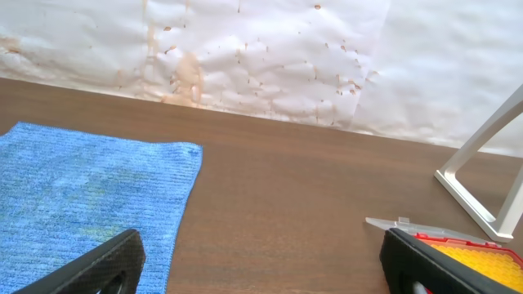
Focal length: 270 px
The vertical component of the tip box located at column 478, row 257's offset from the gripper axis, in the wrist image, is 0.152 m down.
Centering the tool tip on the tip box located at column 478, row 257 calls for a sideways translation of 0.225 m to the right.
